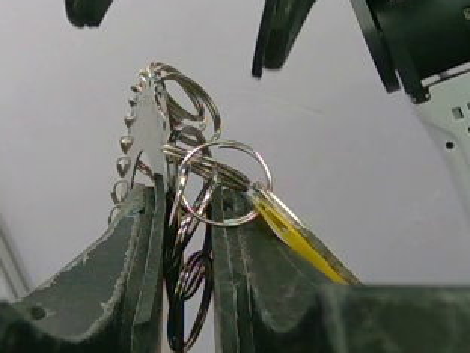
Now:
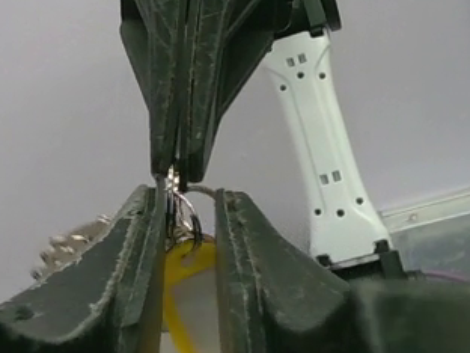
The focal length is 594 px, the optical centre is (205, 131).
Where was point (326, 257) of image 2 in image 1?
out of view
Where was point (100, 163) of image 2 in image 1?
hidden
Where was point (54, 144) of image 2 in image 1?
hidden
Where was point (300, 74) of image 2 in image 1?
out of view
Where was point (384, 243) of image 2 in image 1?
out of view
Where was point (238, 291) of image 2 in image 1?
on the gripper
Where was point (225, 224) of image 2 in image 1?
on the gripper
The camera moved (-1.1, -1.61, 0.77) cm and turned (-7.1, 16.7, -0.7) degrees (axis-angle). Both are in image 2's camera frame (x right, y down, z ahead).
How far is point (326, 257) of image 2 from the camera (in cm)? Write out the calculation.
Match in image 1: out of view, so can't triangulate
Depth: about 46.7 cm
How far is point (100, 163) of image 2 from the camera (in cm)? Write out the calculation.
Match in image 1: hidden, so can't triangulate
Depth: about 80.0 cm
